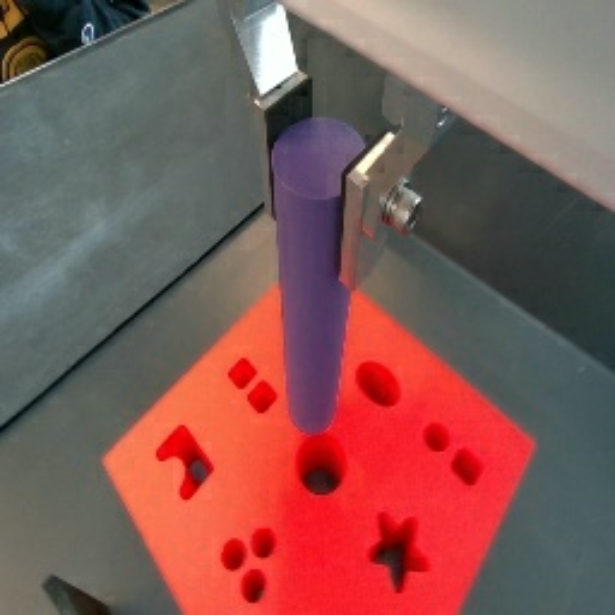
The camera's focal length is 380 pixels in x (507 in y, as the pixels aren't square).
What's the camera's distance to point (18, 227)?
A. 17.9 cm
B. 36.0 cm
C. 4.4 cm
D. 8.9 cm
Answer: B. 36.0 cm
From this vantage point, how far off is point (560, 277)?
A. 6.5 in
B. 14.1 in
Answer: B. 14.1 in
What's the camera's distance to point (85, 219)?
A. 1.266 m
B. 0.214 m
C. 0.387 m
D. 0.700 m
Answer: C. 0.387 m
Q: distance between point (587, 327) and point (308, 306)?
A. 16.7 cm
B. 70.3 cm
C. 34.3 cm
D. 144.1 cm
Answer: C. 34.3 cm
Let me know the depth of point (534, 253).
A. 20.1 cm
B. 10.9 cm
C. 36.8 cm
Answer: C. 36.8 cm
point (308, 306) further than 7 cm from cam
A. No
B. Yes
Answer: B. Yes
